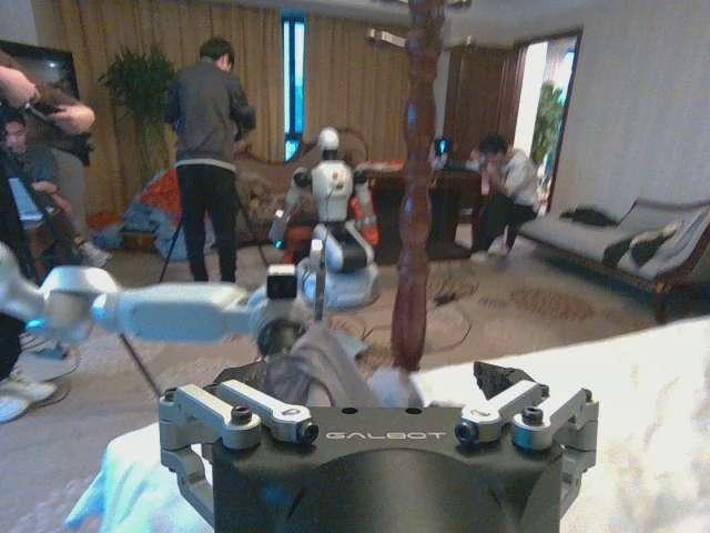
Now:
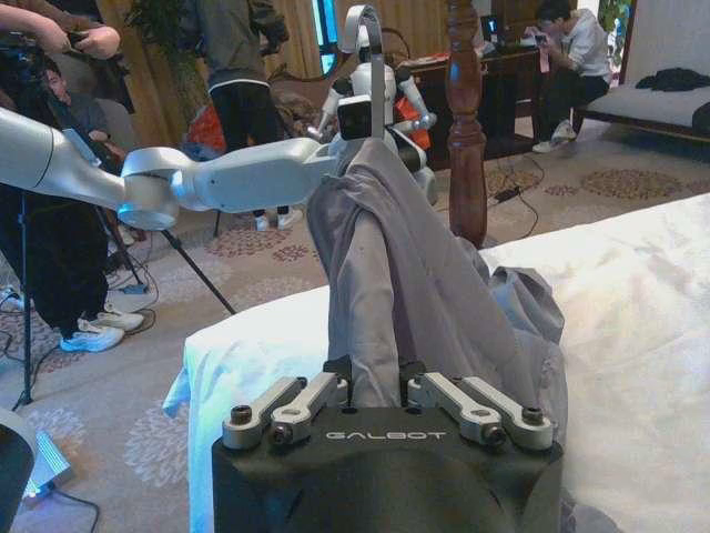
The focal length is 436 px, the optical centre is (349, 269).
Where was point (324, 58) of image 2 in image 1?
[288, 144]
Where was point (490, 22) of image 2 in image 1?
[442, 143]
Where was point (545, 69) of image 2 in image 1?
[485, 191]
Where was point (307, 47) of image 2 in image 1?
[274, 129]
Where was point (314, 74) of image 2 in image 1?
[276, 158]
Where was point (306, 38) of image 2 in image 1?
[274, 121]
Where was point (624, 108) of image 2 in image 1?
[548, 235]
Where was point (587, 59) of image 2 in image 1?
[520, 188]
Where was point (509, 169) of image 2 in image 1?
[448, 274]
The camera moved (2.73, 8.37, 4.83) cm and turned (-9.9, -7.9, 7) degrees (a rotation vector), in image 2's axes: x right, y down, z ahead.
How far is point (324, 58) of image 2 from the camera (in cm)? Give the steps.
In image 1: (288, 144)
Lens distortion: small
Without the rotation = (288, 144) rotated by (9.9, 7.9, -7) degrees = (326, 65)
Disparity in y = 65 - 58 = 7 px, too small to triangulate
Estimated depth: about 483.6 cm
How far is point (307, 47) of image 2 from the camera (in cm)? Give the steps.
In image 1: (274, 129)
Lens distortion: small
Without the rotation = (274, 129) rotated by (9.9, 7.9, -7) degrees = (310, 51)
Disparity in y = 51 - 47 = 4 px, too small to triangulate
Estimated depth: about 470.2 cm
